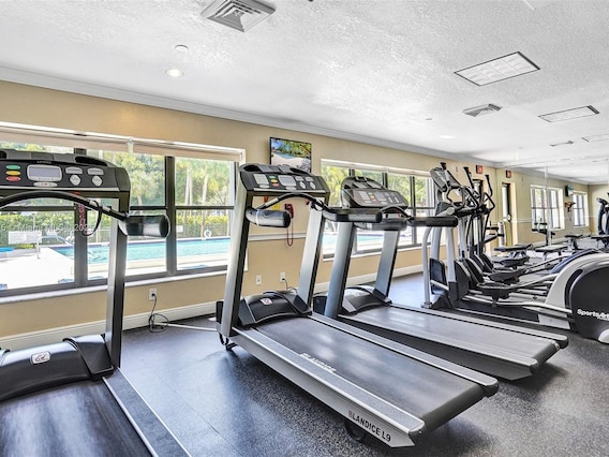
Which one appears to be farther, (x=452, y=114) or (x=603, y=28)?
(x=452, y=114)

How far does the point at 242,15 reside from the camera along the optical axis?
94.0 inches

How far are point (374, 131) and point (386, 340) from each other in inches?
151

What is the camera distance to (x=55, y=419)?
1.87m

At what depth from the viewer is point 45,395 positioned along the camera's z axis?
212 cm

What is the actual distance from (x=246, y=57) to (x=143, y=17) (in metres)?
0.84

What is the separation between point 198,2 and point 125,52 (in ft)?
3.17

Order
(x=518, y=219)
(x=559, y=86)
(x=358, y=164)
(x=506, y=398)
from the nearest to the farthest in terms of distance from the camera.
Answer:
(x=506, y=398) < (x=559, y=86) < (x=358, y=164) < (x=518, y=219)

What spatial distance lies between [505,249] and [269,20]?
532cm

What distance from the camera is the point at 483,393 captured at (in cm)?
196

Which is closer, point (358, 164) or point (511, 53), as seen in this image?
point (511, 53)

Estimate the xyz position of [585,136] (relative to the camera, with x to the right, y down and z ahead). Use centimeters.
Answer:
(476, -155, 625)

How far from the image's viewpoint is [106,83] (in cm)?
349

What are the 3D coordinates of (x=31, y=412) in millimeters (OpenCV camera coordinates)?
(-1458, 982, 1938)

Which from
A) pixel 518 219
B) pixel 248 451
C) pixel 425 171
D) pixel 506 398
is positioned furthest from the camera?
pixel 518 219

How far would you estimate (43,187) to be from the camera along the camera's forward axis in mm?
2053

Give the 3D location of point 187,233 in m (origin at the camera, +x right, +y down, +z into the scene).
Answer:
(-1.43, 0.06, 4.44)

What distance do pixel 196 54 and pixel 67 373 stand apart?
8.15 ft

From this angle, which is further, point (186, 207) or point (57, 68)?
point (186, 207)

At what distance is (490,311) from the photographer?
162 inches

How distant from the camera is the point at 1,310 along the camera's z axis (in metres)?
3.18

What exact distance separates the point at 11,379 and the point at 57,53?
2376mm

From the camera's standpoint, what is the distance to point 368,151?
6.28 meters
